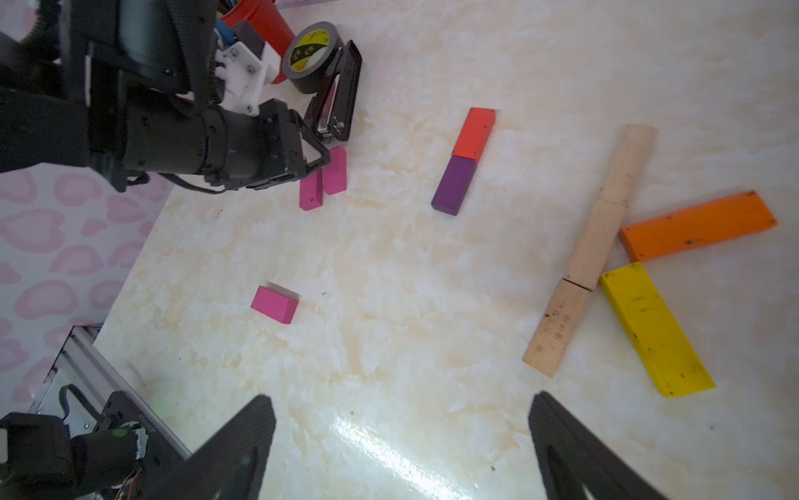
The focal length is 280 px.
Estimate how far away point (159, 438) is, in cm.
37.1
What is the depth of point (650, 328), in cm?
21.4
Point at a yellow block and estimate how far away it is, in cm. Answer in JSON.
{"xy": [653, 329], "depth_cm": 21.3}
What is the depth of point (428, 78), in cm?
38.5
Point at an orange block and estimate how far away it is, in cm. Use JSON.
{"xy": [696, 225], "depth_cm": 22.1}
